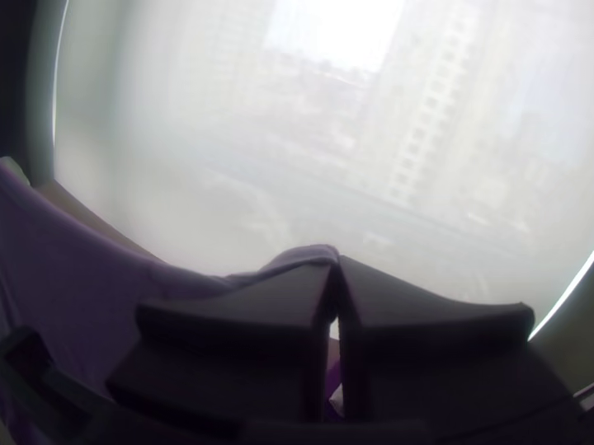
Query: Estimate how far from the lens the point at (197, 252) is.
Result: ~77.7 centimeters.
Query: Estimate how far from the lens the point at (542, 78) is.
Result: ~31.3 centimeters.
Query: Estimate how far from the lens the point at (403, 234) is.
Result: ~56.2 centimeters.
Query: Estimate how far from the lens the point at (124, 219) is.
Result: ~84.1 centimeters.
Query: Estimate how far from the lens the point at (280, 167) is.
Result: ~57.3 centimeters.
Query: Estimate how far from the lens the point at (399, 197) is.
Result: ~52.5 centimeters.
